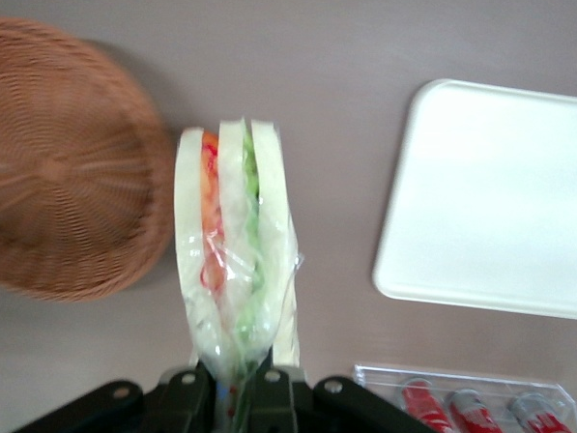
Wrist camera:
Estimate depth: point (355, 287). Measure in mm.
Point (355, 287) is at a depth of 489 mm.

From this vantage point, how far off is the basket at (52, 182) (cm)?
Measured from the camera, the basket at (52, 182) is 42.3 cm away.

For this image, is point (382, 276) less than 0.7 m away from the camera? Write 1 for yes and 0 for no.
1

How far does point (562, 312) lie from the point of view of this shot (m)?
Seen from the camera, point (562, 312) lies at a depth of 0.497 m.

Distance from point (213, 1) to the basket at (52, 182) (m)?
The vector from the basket at (52, 182) to point (213, 1) has a length of 0.265 m.

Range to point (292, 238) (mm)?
Relative to the camera, point (292, 238) sits at a depth of 130 mm.

